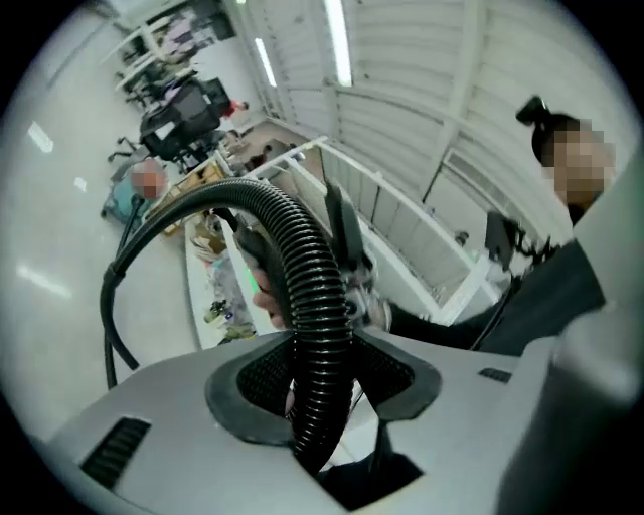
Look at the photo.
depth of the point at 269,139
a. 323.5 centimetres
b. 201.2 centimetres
a
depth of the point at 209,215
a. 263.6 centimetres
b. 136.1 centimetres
b
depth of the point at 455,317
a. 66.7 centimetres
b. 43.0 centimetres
a
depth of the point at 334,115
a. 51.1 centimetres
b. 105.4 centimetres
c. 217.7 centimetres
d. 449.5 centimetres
c
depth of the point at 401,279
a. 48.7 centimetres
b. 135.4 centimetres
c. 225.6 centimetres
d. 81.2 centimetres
d
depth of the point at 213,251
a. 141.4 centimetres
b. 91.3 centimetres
a
